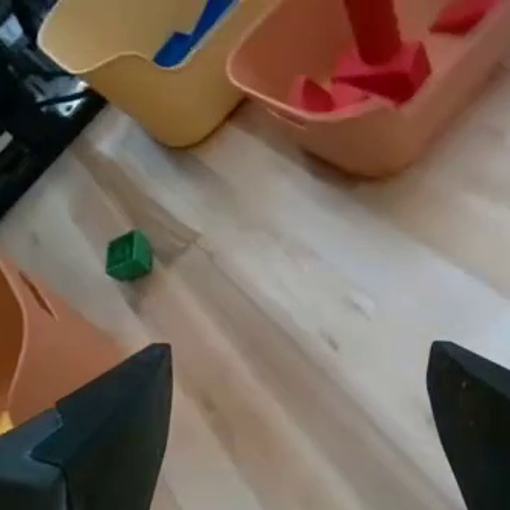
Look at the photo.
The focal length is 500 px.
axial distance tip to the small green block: 11.9 inches
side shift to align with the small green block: 4.3 inches left
